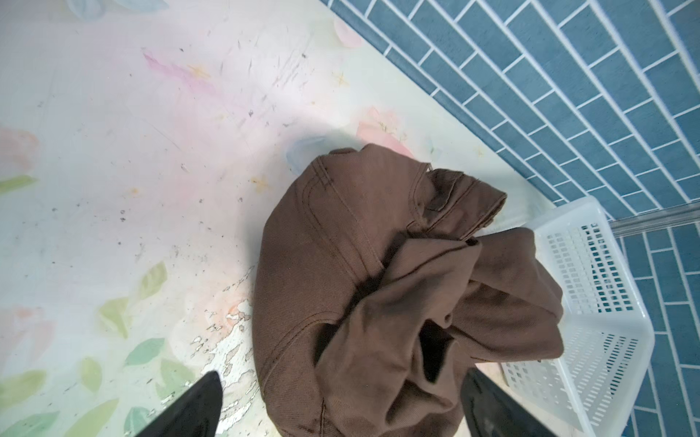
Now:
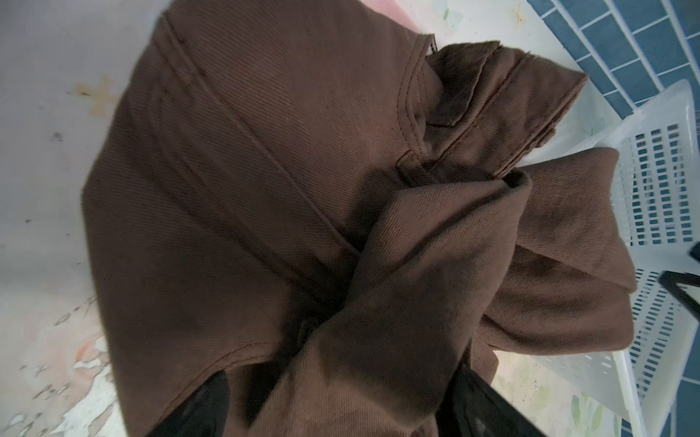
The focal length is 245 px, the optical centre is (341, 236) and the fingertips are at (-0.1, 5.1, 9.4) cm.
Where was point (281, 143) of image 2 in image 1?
[358, 211]
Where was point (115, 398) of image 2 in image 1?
[242, 341]
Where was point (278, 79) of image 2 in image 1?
[361, 185]
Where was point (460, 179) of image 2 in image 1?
[441, 238]
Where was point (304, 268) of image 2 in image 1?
[359, 273]
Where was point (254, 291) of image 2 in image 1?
[333, 281]
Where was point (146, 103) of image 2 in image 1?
[304, 188]
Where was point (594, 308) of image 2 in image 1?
[533, 325]
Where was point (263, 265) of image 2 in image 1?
[340, 269]
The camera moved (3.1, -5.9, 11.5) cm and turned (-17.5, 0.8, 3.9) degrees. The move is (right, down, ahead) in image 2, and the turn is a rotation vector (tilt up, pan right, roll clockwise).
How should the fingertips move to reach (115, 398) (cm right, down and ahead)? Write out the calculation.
Match in image 1: (242, 341)
Lens distortion: small
Corrected for the turn = (242, 341) rotated by (17.5, -0.8, -3.9) degrees = (251, 267)
Shift in x = 251 - 115 = 136 px
Pixels from centre = 251 - 341 = -90 px
Depth = (focal length * move right - pixels from centre * move ahead) / shift = (245 * 3.1 - (-90) * 11.5) / 136 = (759.5 - (-1035)) / 136 = 1794.5 / 136 = 13.2 cm
Right of the camera ≈ -12.2 cm
Down from the camera ≈ 8.1 cm
From the fingertips = (right, down, depth) - fingertips = (-12.2, 8.1, 13.2) - (-0.1, 5.1, 9.4) = (-12.1, 3.0, 3.8) cm
If I closed now, would that point be between the fingertips? no
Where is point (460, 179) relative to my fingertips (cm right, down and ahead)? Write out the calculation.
Match in image 1: (441, 238)
Lens distortion: small, but non-square pixels can throw off triangulation
Depth by eye ≈ 14.9 cm
Right of the camera ≈ 7.3 cm
Down from the camera ≈ -3.3 cm
From the fingertips = (right, down, depth) - fingertips = (7.3, -3.3, 14.9) - (-0.1, 5.1, 9.4) = (7.4, -8.4, 5.5) cm
If I closed now, would that point be between the fingertips? no
